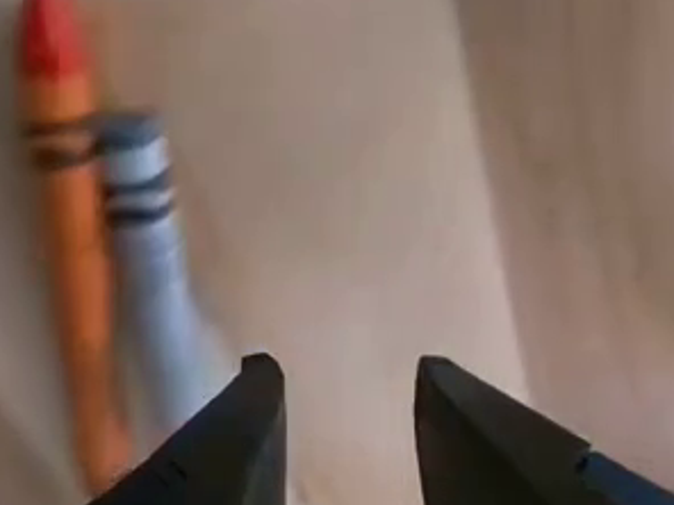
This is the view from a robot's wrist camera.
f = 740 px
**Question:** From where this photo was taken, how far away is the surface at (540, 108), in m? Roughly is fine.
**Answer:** 0.12

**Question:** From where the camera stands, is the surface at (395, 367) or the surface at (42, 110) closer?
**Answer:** surface at (42, 110)

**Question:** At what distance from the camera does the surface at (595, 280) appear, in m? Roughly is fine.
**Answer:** 0.15

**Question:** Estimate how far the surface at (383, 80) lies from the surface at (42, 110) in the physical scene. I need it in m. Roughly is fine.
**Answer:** 0.05

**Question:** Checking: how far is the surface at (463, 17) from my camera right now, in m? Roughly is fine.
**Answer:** 0.11

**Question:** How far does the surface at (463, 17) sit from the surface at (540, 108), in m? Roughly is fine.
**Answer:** 0.02

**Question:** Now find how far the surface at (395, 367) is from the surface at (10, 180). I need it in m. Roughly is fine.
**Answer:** 0.08

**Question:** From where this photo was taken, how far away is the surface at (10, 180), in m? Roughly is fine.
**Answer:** 0.10

